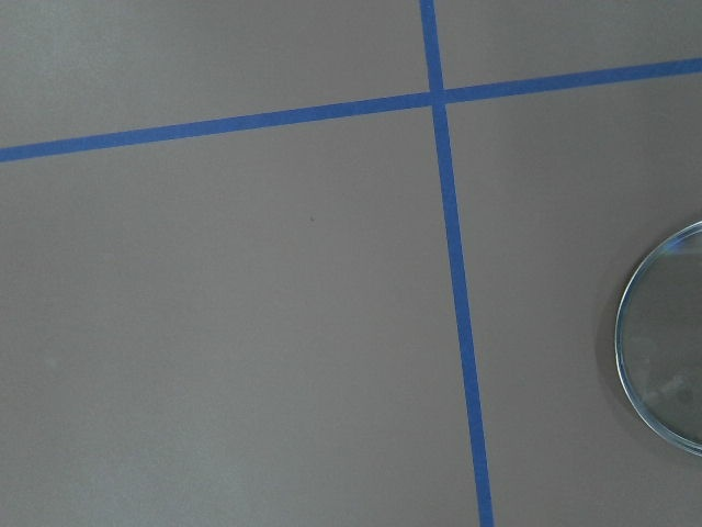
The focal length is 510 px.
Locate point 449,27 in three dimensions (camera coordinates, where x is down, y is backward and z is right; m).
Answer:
(-0.169, -0.363, 0.070)

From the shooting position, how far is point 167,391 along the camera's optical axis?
37.7cm

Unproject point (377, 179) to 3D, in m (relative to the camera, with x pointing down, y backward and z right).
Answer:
(-0.062, -0.367, 0.019)

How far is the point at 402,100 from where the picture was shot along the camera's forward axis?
36.5cm

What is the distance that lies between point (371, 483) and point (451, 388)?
0.301 feet

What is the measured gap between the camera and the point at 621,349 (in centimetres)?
35.9

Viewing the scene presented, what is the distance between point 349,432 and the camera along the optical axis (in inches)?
14.70

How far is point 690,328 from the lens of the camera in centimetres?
36.2

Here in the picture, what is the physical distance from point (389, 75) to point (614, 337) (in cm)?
24.3

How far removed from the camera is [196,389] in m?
0.376

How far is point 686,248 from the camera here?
1.183 ft

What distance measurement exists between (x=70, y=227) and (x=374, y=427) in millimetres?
268

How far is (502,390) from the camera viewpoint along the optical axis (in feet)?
1.211

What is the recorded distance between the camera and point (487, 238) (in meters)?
0.366

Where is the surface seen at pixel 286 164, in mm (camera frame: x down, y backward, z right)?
(-74, -369, -47)

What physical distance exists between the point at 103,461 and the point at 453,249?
0.304 m

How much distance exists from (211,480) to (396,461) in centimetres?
13.8

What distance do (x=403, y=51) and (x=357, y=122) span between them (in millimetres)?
60
